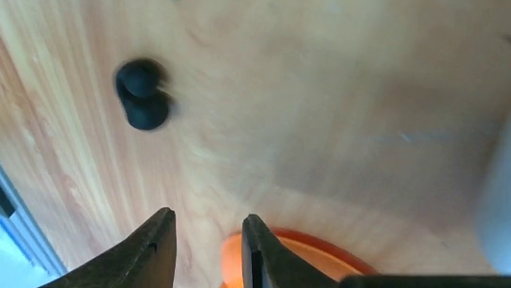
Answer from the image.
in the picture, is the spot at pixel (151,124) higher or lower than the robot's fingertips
higher
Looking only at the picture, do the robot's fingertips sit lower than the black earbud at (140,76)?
yes
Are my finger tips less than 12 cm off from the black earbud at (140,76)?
yes
